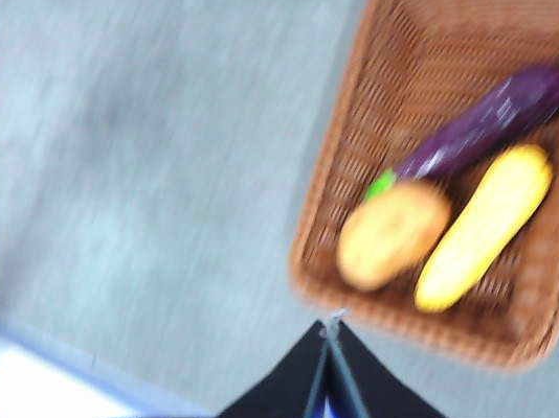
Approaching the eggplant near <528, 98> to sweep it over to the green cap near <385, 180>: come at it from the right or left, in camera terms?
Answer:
Right
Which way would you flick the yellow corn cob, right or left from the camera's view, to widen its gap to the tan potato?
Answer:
Right
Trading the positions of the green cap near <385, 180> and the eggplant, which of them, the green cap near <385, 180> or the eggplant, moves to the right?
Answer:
The green cap
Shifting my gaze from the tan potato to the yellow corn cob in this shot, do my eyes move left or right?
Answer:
Right
